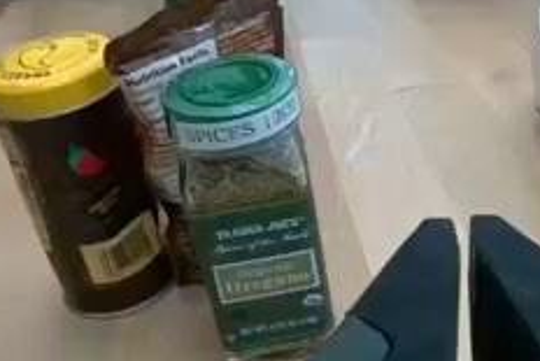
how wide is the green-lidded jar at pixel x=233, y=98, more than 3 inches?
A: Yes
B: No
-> B: No
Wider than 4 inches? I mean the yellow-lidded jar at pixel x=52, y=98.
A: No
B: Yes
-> A: No
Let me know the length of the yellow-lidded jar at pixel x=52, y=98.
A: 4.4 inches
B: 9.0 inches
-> A: 4.4 inches
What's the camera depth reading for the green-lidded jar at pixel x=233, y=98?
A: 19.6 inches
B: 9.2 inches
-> B: 9.2 inches
